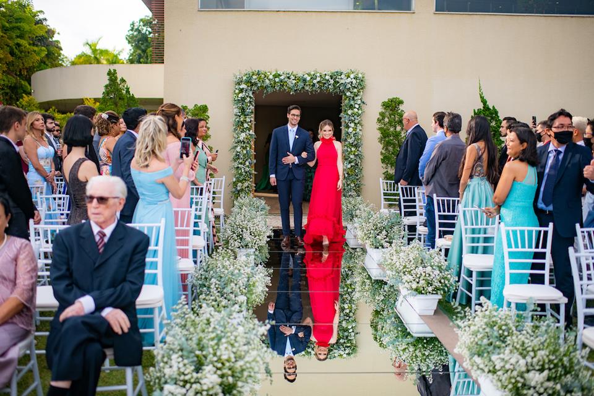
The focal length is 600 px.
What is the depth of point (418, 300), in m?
5.605
